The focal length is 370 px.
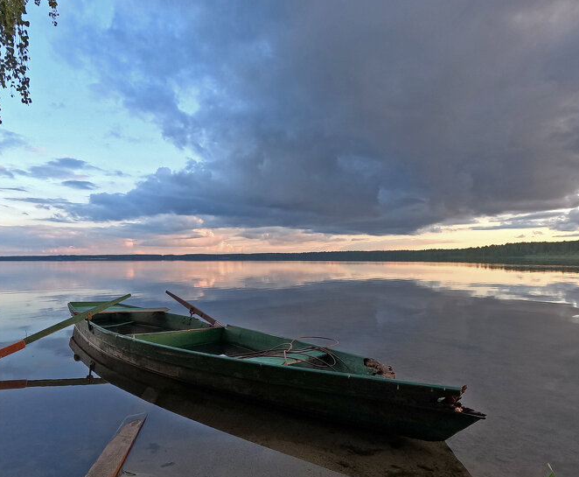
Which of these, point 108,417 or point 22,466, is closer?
point 22,466

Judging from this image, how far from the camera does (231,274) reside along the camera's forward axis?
50783 millimetres

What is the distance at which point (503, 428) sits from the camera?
242 inches

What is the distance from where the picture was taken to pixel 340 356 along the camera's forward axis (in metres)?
7.04

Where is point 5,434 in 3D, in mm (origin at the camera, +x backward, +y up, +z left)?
(-5146, -3098, 4473)

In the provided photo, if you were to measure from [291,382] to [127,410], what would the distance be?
3329 mm

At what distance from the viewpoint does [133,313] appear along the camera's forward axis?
12.0 m

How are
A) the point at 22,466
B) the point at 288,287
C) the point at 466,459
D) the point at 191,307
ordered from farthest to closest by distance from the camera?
the point at 288,287, the point at 191,307, the point at 466,459, the point at 22,466

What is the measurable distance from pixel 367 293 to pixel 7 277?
137 ft

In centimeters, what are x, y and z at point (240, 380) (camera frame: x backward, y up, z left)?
(-622, -249, 89)

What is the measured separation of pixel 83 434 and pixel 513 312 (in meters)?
18.0

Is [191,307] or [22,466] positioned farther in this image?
[191,307]

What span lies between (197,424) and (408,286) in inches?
1089

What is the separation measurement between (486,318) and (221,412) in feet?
44.7

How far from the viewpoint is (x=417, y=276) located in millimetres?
45622

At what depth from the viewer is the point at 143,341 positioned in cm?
761

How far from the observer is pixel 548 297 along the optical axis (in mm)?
22729

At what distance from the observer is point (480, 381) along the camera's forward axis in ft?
27.9

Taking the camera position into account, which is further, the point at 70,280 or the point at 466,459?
the point at 70,280

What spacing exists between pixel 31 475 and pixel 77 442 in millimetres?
972

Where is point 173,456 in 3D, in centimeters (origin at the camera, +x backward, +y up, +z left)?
(-485, -308, 164)

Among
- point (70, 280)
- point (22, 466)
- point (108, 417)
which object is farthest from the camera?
point (70, 280)

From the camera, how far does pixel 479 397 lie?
7484 millimetres
